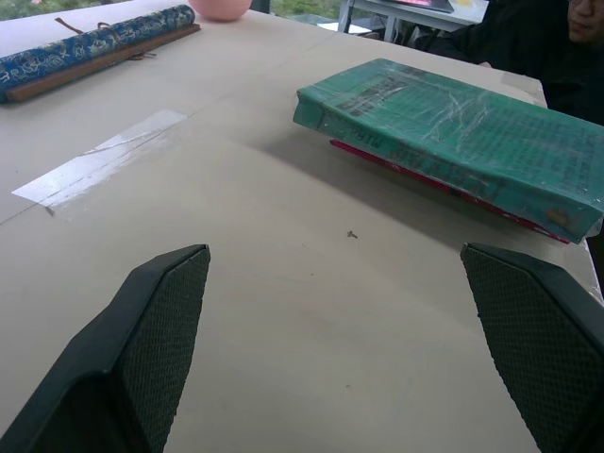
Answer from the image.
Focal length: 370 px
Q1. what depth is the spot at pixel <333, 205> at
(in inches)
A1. 10.3 inches

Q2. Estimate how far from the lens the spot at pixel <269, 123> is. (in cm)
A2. 34.8 centimeters

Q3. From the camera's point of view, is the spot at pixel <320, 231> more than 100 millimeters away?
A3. Yep

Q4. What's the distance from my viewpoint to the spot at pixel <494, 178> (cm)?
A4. 24.1 centimeters

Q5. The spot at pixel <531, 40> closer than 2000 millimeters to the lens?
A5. Yep

